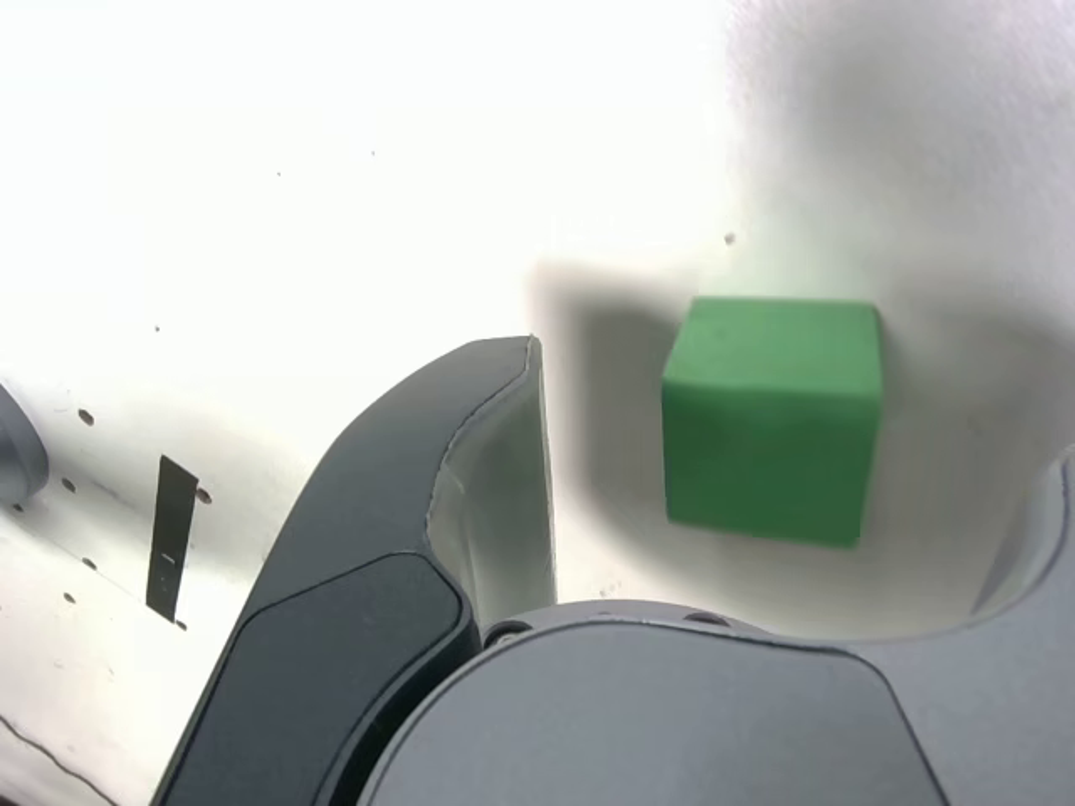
Would the green cube at (770, 387) turn out narrow enough for fingers spreading to 9 cm?
Yes
If the robot picked up the black strip and carried it to the green cube at (770, 387), would that object end up farther from the camera or closer to it than where it started?
Closer
For the green cube at (770, 387) to end up at the black strip, does it shift right or left?
Left
